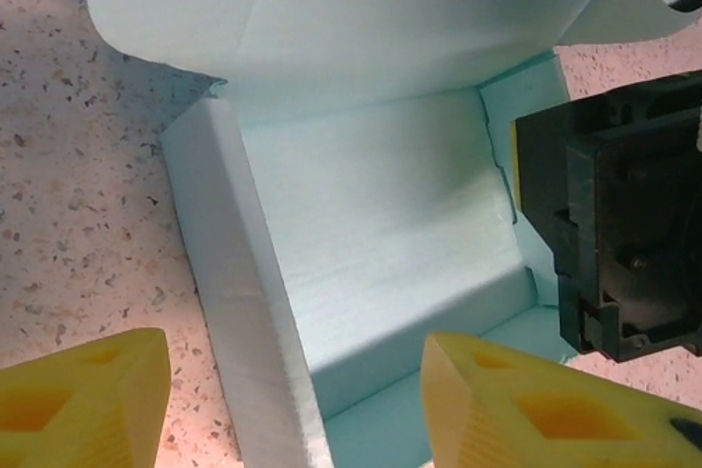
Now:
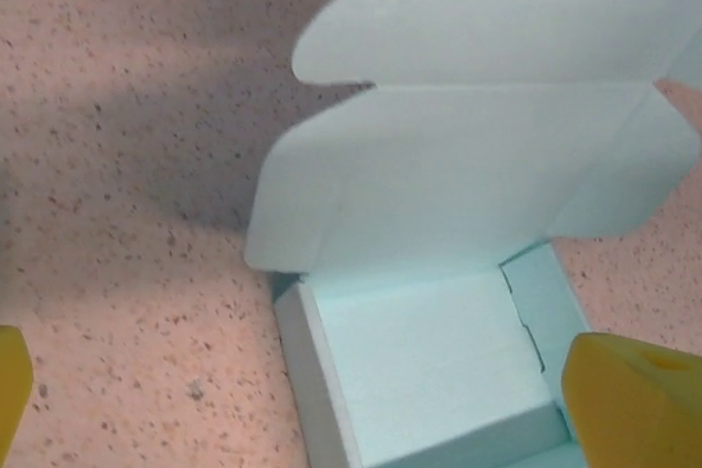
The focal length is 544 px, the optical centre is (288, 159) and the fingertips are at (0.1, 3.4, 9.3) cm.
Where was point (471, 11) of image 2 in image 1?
out of view
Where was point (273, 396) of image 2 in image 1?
[129, 233]
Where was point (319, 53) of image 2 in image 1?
out of view
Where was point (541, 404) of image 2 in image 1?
[509, 268]
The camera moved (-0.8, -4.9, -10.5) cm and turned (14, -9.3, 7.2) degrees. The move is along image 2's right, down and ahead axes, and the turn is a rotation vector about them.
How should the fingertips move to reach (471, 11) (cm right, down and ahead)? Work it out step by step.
Match in image 1: out of view, so can't triangulate
Depth by eye ≈ 16.8 cm
Right of the camera = (x - centre x) · depth / focal length = (471 - 288) · 16.8 / 544 = 5.7 cm
Down from the camera = (y - centre y) · depth / focal length = (11 - 159) · 16.8 / 544 = -4.6 cm
Offset = (right, down, depth) - fingertips = (5.7, -4.6, 16.8) - (0.1, 3.4, 9.3) = (5.6, -8.0, 7.5) cm
Between the fingers? no
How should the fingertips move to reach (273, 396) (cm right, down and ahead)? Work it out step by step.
Match in image 1: (129, 233)
Lens distortion: small
Without the rotation = (129, 233) rotated by (-14, 9.3, -7.2) degrees = (233, 386)
Parallax in x = 233 - 273 = -40 px
Pixels from centre = 233 - 288 = -55 px
Depth = (focal length · move right - pixels from centre · move ahead) / parallax = (544 · (-0.8) - (-55) · (-10.5)) / (-40) = (-435.2 - 577.5) / (-40) = -1012.7 / (-40) = 25.3 cm
Right of the camera = (x - centre x) · depth / focal length = (273 - 288) · 25.3 / 544 = -0.7 cm
Down from the camera = (y - centre y) · depth / focal length = (396 - 159) · 25.3 / 544 = 11.0 cm
Offset = (right, down, depth) - fingertips = (-0.7, 11.0, 25.3) - (0.1, 3.4, 9.3) = (-0.8, 7.6, 16.0) cm
Between the fingers? no
